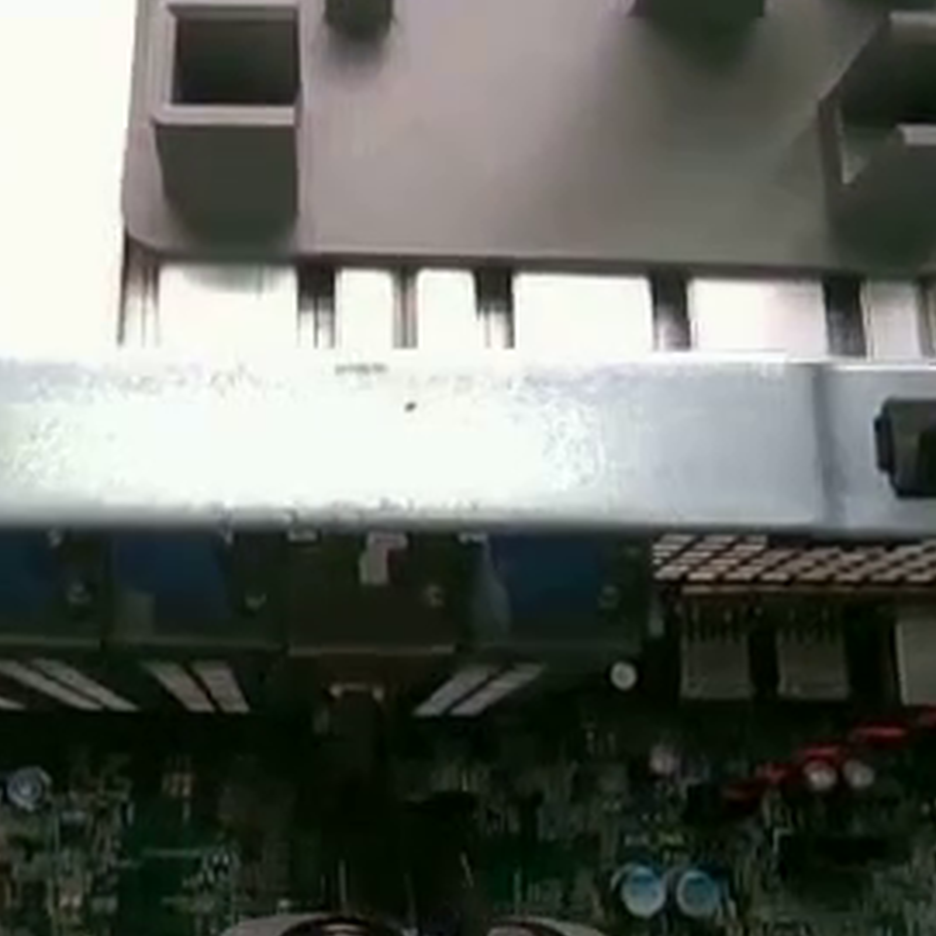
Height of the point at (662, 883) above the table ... 2.3 cm
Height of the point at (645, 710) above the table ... 2.1 cm
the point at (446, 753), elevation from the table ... 1.8 cm
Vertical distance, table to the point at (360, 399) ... 16.8 cm
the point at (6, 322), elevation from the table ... 0.0 cm
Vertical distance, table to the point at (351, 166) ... 0.0 cm
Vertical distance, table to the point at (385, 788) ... 1.8 cm
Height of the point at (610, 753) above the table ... 1.8 cm
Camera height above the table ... 28.4 cm
